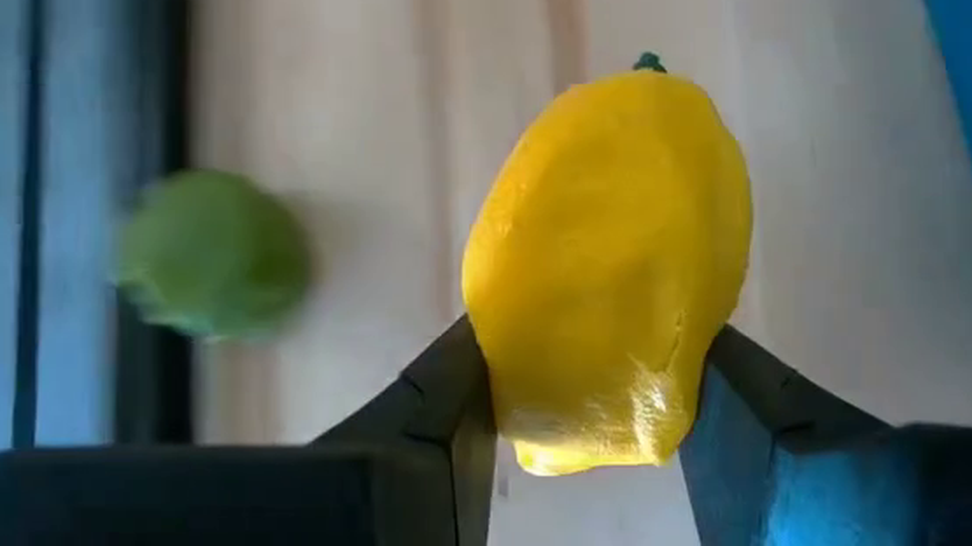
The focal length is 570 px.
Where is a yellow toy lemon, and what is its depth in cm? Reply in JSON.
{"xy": [605, 256], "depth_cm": 8.0}
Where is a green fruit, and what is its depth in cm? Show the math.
Location: (216, 259)
Opposite edges: (208, 334), (223, 172)
Apparent span = √((223 − 208)² + (334 − 172)²) = 163 px
Physical span ≈ 4.6 cm
Depth = focal length × physical span ÷ apparent span = 570 × 4.6 ÷ 163 = 16.1 cm
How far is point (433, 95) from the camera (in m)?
0.180
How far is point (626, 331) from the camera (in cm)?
8.0
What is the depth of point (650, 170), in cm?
8.1
